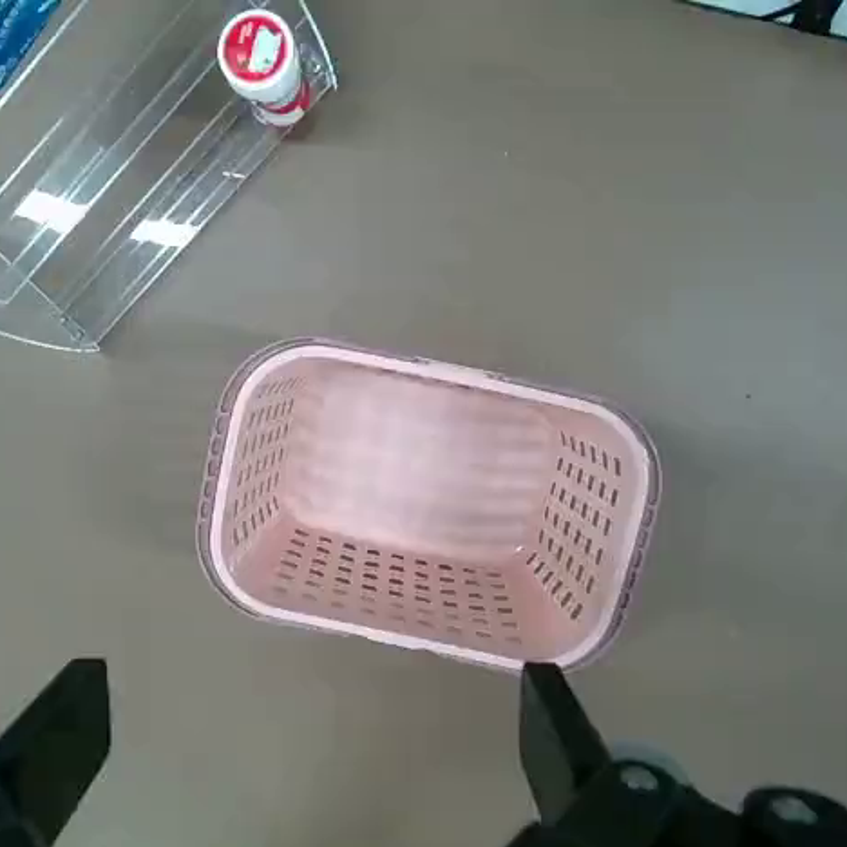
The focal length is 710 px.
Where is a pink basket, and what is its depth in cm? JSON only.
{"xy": [428, 505], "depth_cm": 64.7}
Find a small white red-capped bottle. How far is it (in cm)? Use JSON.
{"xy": [257, 53], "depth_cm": 48.3}
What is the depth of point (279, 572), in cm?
54.6
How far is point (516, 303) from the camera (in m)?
0.620
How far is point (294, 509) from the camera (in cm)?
64.8
